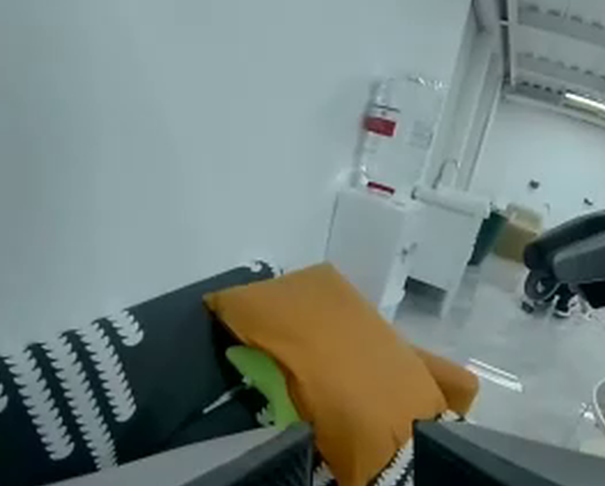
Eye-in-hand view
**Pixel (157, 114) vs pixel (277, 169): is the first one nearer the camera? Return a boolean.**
True

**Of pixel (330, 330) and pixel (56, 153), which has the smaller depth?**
Pixel (56, 153)

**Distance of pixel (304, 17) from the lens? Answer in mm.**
835 mm

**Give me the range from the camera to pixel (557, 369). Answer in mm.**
1885 mm

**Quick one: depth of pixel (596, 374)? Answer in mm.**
1859 mm

